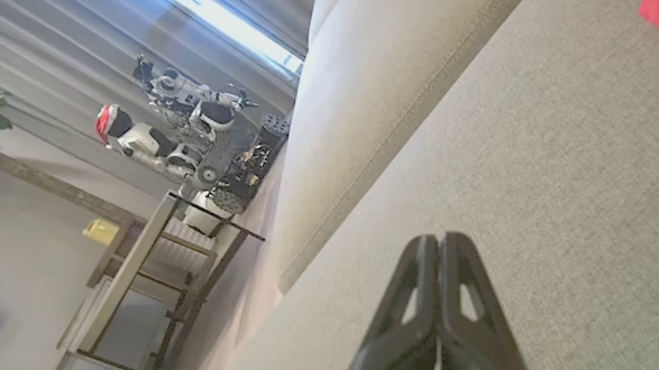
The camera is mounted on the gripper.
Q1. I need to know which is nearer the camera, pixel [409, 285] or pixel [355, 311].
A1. Pixel [409, 285], by the look of it.

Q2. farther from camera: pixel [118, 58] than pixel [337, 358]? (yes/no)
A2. yes

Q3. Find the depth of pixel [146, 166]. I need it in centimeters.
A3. 424.6 centimetres, roughly.

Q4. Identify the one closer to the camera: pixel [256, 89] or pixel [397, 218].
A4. It looks like pixel [397, 218] is nearer.

